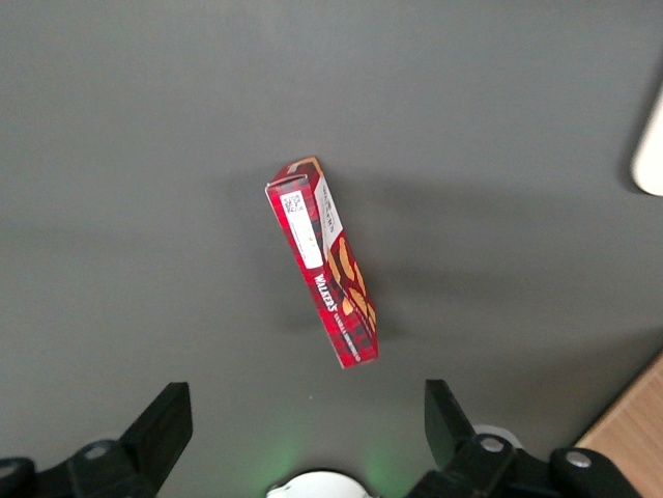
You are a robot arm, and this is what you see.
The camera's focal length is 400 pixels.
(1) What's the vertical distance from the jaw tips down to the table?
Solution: The fingertips are 32.5 centimetres off the table.
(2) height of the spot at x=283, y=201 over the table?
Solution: Measured up from the table, the spot at x=283, y=201 is at 9.9 centimetres.
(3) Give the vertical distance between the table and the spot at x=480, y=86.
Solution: Measured up from the table, the spot at x=480, y=86 is at 0.0 centimetres.
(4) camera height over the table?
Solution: The lens's height over the table is 45.2 centimetres.
